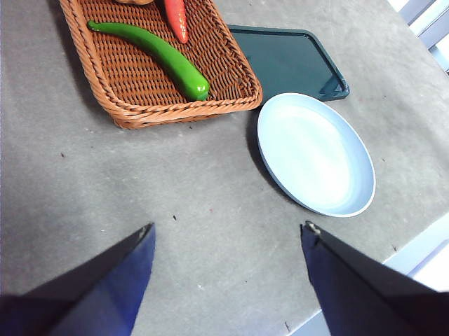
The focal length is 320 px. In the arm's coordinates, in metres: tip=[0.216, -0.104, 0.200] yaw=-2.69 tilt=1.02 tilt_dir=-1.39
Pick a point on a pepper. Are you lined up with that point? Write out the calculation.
Pepper: at (156, 50)
Spot straight below the gripper: (140, 322)
Gap right in the image ~ -0.035 m (as if seen from straight overhead; perspective puts the point's pixel right of the landing spot)
Gap up in the image ~ 0.284 m
Image right, in the arm's axes = (cos(yaw), sin(yaw)) = (cos(-2.69), sin(-2.69)) = (-0.900, -0.436)
Image up, in the arm's axes = (-sin(yaw), cos(yaw)) = (0.436, -0.900)
Move = gap right * image right + gap up * image up = -0.035 * (-0.900, -0.436) + 0.284 * (0.436, -0.900) = (0.155, -0.240) m
Target = tip + move = (0.216, -0.104) + (0.155, -0.240) = (0.371, -0.344) m
Distance to move = sqrt(0.155**2 + (-0.240)**2) = 0.286 m
Lined up (within 0.02 m)? 0.286 >= 0.02, so no
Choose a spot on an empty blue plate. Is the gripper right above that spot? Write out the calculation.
Empty blue plate: at (316, 155)
Spot straight below the gripper: (140, 322)
Gap right in the image ~ 0.218 m
Gap up in the image ~ 0.233 m
Image right, in the arm's axes = (cos(yaw), sin(yaw)) = (cos(-2.69), sin(-2.69)) = (-0.900, -0.436)
Image up, in the arm's axes = (-sin(yaw), cos(yaw)) = (0.436, -0.900)
Move = gap right * image right + gap up * image up = 0.218 * (-0.900, -0.436) + 0.233 * (0.436, -0.900) = (-0.095, -0.305) m
Target = tip + move = (0.216, -0.104) + (-0.095, -0.305) = (0.121, -0.409) m
Distance to move = sqrt((-0.095)**2 + (-0.305)**2) = 0.319 m
Lined up (within 0.02 m)? 0.319 >= 0.02, so no
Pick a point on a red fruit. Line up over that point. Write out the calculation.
Red fruit: at (177, 17)
Spot straight below the gripper: (140, 322)
Gap right in the image ~ -0.016 m (as if seen from straight overhead; perspective puts the point's pixel right of the landing spot)
Gap up in the image ~ 0.363 m
Image right, in the arm's axes = (cos(yaw), sin(yaw)) = (cos(-2.69), sin(-2.69)) = (-0.900, -0.436)
Image up, in the arm's axes = (-sin(yaw), cos(yaw)) = (0.436, -0.900)
Move = gap right * image right + gap up * image up = -0.016 * (-0.900, -0.436) + 0.363 * (0.436, -0.900) = (0.173, -0.320) m
Target = tip + move = (0.216, -0.104) + (0.173, -0.320) = (0.389, -0.424) m
Distance to move = sqrt(0.173**2 + (-0.320)**2) = 0.364 m
Lined up before moving (within 0.02 m)? 0.364 >= 0.02, so no
